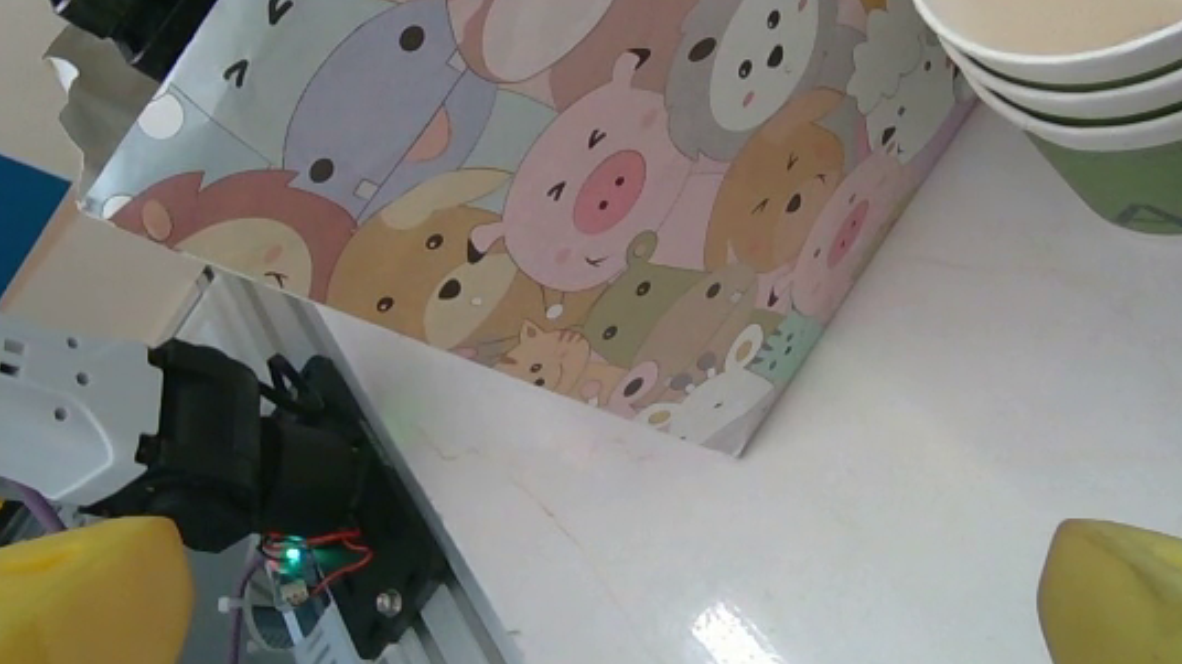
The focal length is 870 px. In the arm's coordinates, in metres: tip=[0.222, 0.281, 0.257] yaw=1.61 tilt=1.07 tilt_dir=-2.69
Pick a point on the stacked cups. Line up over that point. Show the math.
Stacked cups: pixel (1180, 175)
Where the gripper would land: (1078, 648)
Gap right in the image ≈ 0.064 m
Gap up in the image ≈ 0.115 m
Image right, in the arm's axes = (cos(yaw), sin(yaw)) = (cos(1.61), sin(1.61)) = (-0.039, 0.999)
Image up, in the arm's axes = (-sin(yaw), cos(yaw)) = (-0.999, -0.039)
Move = gap right × image right + gap up × image up = 0.064 × (-0.039, 0.999) + 0.115 × (-0.999, -0.039) = (-0.117, 0.059) m
Target = tip + move = (0.222, 0.281) + (-0.117, 0.059) = (0.105, 0.340) m
Distance to move = √((-0.117)² + 0.059²) = 0.131 m
Lined up already (within 0.02 m)? 0.131 ≥ 0.02, so no
